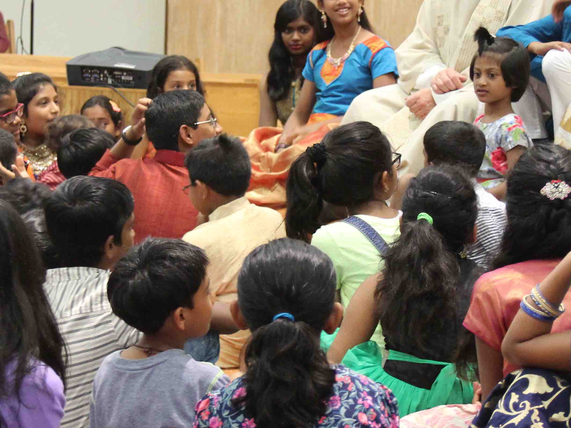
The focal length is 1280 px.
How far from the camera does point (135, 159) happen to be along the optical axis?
4.24 meters

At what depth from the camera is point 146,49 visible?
10.2 m

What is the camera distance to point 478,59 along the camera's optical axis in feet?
14.6

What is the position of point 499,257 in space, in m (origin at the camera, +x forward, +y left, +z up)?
(2.72, -0.45, -0.09)

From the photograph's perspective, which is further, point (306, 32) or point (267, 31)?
point (267, 31)

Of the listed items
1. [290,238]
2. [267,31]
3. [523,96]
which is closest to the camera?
[290,238]

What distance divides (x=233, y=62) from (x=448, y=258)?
22.9ft

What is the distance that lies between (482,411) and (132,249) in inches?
31.2

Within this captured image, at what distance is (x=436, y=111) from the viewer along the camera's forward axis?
4749mm

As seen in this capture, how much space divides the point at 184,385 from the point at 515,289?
2.25 feet

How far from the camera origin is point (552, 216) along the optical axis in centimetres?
264

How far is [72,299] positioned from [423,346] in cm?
82

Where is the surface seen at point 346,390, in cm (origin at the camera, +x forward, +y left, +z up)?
(229, -11, -31)

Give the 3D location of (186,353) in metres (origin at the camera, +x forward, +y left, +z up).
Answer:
(2.82, 0.22, -0.30)

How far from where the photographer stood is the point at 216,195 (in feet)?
12.2

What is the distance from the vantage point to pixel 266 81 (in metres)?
5.76

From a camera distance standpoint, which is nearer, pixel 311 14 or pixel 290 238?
pixel 290 238

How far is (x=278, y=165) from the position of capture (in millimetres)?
4860

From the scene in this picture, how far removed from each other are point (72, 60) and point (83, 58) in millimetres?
201

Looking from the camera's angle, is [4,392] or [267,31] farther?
[267,31]

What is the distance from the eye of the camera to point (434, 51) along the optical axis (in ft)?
17.8

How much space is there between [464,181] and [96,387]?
1.02m

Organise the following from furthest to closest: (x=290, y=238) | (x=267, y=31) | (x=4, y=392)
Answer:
(x=267, y=31), (x=290, y=238), (x=4, y=392)
